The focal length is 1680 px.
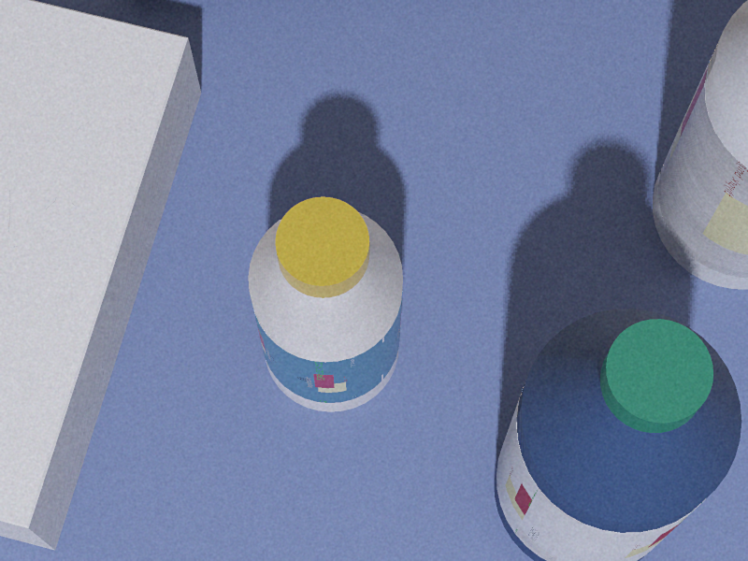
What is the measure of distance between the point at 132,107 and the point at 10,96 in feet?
0.150

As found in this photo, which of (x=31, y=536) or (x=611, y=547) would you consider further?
(x=31, y=536)

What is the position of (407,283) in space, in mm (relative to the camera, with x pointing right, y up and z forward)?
(13, -1, 662)

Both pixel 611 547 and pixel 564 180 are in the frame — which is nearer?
pixel 611 547

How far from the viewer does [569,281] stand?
26.06 inches

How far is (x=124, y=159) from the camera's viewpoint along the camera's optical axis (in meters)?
0.621

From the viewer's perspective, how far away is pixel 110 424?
2.114 feet

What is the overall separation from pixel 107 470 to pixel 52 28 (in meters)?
0.169

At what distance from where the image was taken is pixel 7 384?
1.951ft

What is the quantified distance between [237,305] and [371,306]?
0.379ft

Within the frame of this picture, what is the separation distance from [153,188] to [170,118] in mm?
28

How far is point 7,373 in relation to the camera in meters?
0.596

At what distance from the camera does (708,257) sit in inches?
25.17

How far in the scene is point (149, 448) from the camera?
0.642m

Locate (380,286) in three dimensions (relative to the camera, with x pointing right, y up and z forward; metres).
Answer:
(0.002, -0.002, 0.557)

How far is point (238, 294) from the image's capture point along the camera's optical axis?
2.166 ft

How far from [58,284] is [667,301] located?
235 millimetres

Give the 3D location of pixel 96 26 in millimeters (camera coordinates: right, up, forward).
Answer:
(-105, 96, 637)

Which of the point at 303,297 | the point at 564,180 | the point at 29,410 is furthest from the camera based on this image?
the point at 564,180

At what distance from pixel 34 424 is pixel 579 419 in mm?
204

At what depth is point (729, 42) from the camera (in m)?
0.545

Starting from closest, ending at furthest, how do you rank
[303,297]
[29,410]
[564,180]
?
[303,297], [29,410], [564,180]
